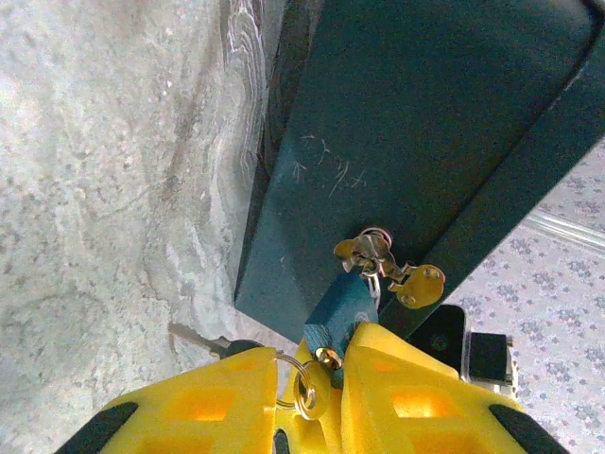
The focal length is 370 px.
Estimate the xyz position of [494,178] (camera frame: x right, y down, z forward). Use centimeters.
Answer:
(5.2, -1.3, 9.8)

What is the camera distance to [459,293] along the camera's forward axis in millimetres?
793

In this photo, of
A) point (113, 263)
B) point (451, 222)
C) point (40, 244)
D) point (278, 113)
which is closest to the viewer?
point (40, 244)

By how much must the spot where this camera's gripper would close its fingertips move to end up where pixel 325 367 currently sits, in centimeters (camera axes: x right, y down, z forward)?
(0.5, 0.3, 0.6)

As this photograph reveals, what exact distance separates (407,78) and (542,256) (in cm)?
88.8

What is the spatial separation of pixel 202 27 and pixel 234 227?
8.4cm

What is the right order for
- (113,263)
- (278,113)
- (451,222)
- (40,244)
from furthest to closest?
1. (278,113)
2. (451,222)
3. (113,263)
4. (40,244)

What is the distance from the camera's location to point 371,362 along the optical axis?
8.0 cm

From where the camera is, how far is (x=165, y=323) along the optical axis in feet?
0.424

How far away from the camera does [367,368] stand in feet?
0.252

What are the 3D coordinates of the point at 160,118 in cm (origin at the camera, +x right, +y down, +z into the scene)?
(-3.2, -2.5, 8.4)

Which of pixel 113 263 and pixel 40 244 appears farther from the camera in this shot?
pixel 113 263

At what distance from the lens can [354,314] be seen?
10.3 centimetres

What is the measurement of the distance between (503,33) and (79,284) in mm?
107

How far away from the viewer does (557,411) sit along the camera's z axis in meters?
0.690

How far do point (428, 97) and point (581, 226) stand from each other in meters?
0.901

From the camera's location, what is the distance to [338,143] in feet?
0.369

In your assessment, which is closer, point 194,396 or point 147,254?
point 194,396

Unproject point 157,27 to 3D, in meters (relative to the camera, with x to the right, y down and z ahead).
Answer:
(-0.028, -0.039, 0.073)

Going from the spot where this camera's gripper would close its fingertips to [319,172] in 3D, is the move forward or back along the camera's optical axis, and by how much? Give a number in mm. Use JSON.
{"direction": "forward", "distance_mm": 29}

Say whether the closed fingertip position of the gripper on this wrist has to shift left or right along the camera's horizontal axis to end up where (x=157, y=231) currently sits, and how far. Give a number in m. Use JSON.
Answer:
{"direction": "left", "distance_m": 0.041}

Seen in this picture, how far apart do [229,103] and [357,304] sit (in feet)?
0.230

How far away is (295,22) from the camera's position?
0.429 ft

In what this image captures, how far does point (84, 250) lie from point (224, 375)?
39mm

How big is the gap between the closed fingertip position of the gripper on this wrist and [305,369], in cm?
0.7

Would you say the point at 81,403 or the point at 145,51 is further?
the point at 81,403

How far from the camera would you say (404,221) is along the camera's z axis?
11.8 cm
